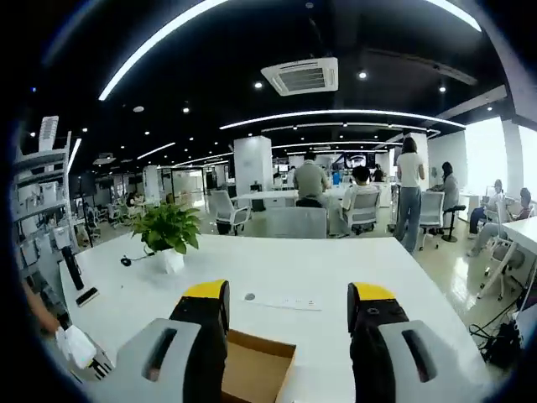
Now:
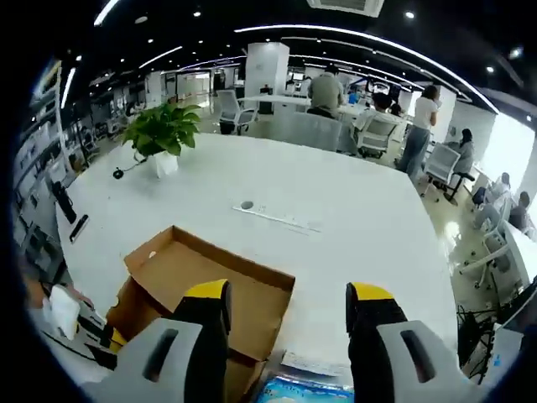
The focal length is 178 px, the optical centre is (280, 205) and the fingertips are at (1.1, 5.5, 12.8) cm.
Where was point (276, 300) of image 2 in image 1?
[278, 365]
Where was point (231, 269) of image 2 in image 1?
[234, 344]
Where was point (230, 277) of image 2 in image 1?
[233, 348]
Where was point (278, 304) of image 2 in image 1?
[280, 368]
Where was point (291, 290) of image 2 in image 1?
[292, 356]
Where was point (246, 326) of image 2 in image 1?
[249, 389]
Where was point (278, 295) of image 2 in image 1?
[279, 362]
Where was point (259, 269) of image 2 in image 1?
[260, 342]
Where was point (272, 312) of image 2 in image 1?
[274, 375]
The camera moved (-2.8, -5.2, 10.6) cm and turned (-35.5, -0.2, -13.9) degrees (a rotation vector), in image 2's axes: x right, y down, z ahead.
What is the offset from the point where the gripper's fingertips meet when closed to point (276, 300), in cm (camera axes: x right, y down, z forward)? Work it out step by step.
Match in image 1: (278, 365)
Lens distortion: too large to triangulate
Depth by eye ≈ 26.8 cm
Right of the camera ≈ -0.8 cm
Down from the camera ≈ 16.0 cm
Offset = (right, down, depth) - fingertips = (-0.8, 16.0, 26.8) - (1.1, 5.5, 12.8) = (-1.9, 10.5, 14.0) cm
Is that point where the fingertips would close? no
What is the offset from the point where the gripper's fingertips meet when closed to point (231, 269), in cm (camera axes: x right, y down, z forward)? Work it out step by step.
Match in image 1: (234, 344)
Lens distortion: too large to triangulate
Depth by eye ≈ 30.0 cm
Right of the camera ≈ -9.1 cm
Down from the camera ≈ 11.8 cm
Offset = (right, down, depth) - fingertips = (-9.1, 11.8, 30.0) - (1.1, 5.5, 12.8) = (-10.2, 6.3, 17.2) cm
Is that point where the fingertips would close? no
